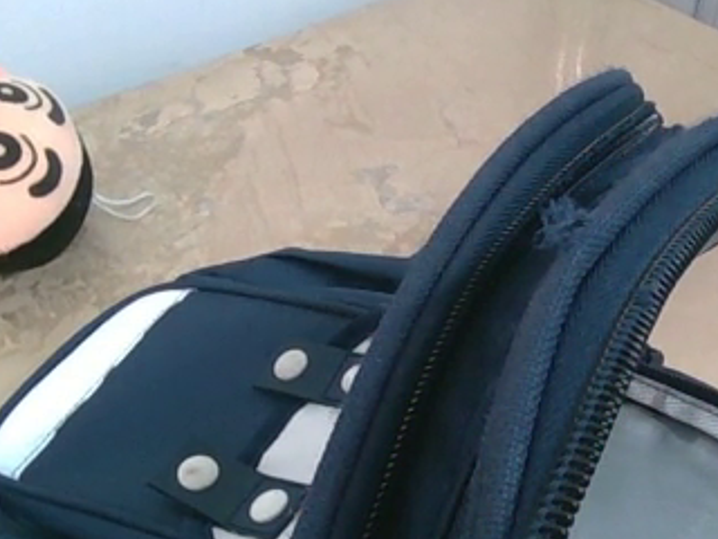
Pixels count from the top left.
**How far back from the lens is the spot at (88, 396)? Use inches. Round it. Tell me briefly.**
The depth of the spot at (88, 396) is 14 inches.

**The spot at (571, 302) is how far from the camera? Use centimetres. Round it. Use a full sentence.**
The distance from the camera to the spot at (571, 302) is 10 centimetres.

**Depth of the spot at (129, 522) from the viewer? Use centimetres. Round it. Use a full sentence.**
The camera sees the spot at (129, 522) at a depth of 31 centimetres.

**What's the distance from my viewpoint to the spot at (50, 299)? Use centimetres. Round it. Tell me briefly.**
The depth of the spot at (50, 299) is 51 centimetres.

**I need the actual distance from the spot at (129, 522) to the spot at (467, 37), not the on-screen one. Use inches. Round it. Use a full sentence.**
A straight line from the spot at (129, 522) to the spot at (467, 37) would be 21 inches long.

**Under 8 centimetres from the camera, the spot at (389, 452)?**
no

